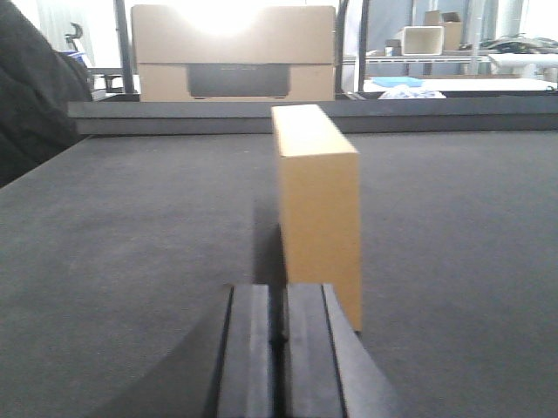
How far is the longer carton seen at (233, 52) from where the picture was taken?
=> From the viewpoint of this photo, the longer carton seen at (233, 52) is 99.9 centimeters away.
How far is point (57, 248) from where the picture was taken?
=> From the viewpoint of this photo, point (57, 248) is 48.7 centimeters away.
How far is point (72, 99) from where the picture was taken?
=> From the viewpoint of this photo, point (72, 99) is 118.2 centimeters away.
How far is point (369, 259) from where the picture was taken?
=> From the viewpoint of this photo, point (369, 259) is 45.9 centimeters away.
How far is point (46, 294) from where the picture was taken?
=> From the viewpoint of this photo, point (46, 294) is 40.1 centimeters away.
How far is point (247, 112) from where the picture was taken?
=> From the viewpoint of this photo, point (247, 112) is 102.0 centimeters away.
